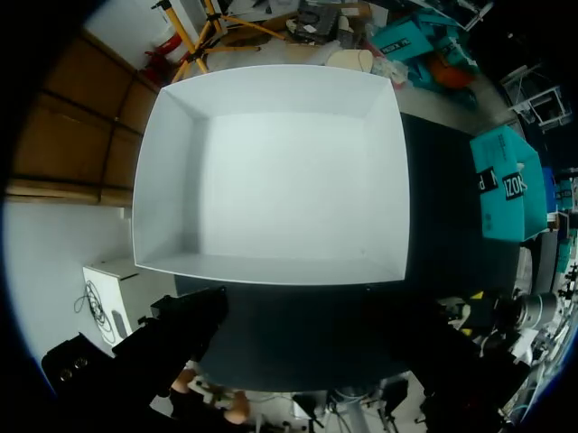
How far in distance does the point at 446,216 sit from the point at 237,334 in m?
0.542

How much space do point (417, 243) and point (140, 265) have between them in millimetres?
506

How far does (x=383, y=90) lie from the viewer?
0.225 metres

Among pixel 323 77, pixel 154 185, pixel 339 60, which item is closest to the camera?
pixel 323 77

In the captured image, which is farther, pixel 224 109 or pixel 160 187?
pixel 224 109

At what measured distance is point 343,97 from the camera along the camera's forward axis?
0.898 feet

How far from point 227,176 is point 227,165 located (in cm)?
2.2

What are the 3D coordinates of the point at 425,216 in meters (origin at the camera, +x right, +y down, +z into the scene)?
(0.284, -0.013, 0.343)

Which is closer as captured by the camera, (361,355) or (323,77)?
(323,77)

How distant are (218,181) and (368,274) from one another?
30.6 cm

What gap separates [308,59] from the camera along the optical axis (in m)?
1.024

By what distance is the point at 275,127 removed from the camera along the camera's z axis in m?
0.340

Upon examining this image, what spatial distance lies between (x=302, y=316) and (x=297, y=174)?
0.273 m

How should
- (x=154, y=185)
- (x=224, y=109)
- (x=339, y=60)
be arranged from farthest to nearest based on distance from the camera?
(x=339, y=60) → (x=224, y=109) → (x=154, y=185)

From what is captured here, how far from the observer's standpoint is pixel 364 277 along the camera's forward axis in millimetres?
226

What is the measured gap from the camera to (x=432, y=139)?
34.2 cm

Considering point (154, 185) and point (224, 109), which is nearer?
point (154, 185)

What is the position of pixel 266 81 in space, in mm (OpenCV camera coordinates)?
(-43, -220, 237)

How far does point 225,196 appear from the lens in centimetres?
34.2

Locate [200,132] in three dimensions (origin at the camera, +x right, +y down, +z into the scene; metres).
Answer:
(-0.200, -0.192, 0.339)

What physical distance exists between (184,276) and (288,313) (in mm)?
229

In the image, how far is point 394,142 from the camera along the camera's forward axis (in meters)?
0.224

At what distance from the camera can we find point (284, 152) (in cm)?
34.1
